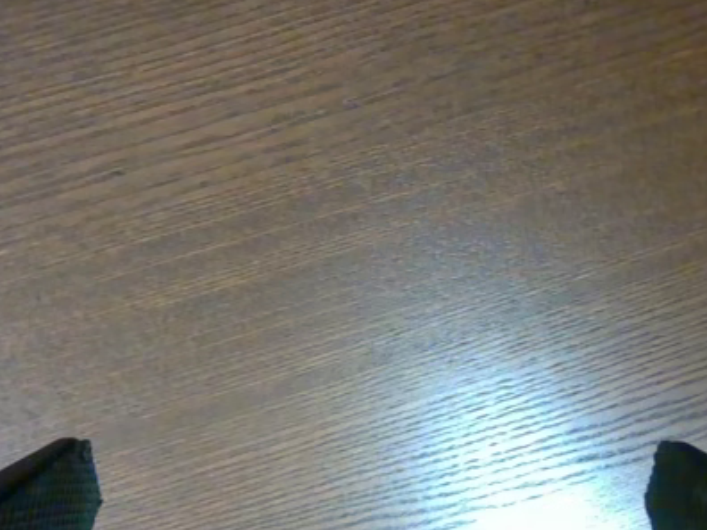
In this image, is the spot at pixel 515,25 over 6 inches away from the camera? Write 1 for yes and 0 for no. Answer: 1
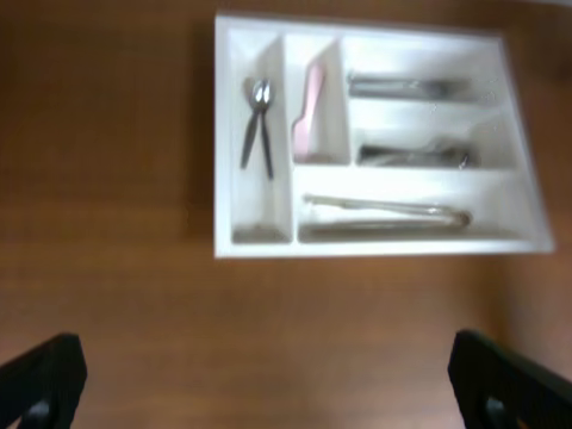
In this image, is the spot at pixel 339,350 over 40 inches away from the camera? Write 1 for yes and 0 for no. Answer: 0
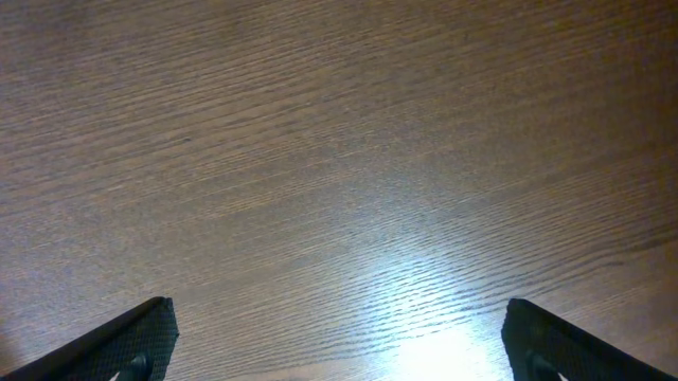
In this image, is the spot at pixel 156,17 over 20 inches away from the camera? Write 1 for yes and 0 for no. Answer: 0
